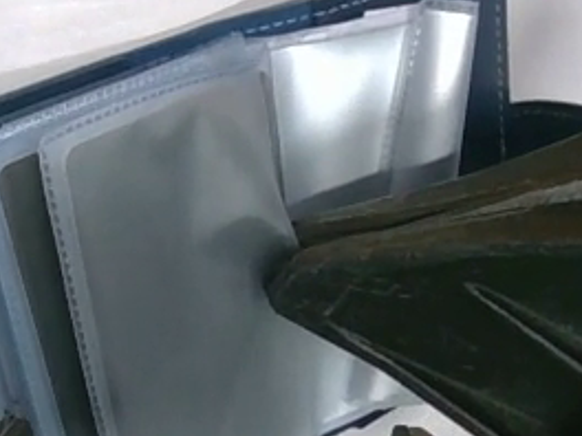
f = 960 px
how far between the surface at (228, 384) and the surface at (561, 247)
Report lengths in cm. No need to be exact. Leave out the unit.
7
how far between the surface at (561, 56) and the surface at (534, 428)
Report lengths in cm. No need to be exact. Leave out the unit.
13
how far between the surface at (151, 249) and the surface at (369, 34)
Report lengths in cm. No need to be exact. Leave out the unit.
7
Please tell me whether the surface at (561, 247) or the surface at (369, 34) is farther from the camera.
surface at (369, 34)
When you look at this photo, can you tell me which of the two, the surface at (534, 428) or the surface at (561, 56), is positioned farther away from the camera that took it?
surface at (561, 56)
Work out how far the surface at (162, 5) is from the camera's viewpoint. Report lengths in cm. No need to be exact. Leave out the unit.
18
